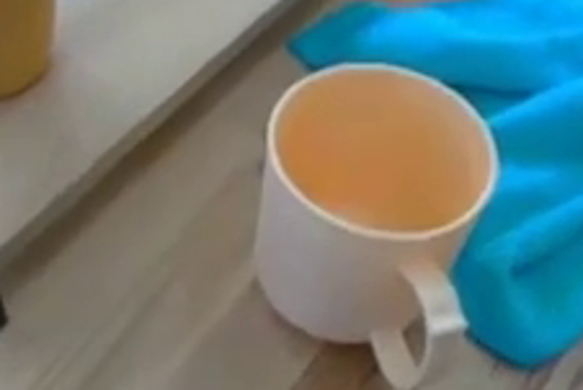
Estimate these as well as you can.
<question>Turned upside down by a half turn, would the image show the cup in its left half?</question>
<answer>Yes</answer>
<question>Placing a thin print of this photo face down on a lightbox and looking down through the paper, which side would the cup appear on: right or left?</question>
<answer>Left</answer>
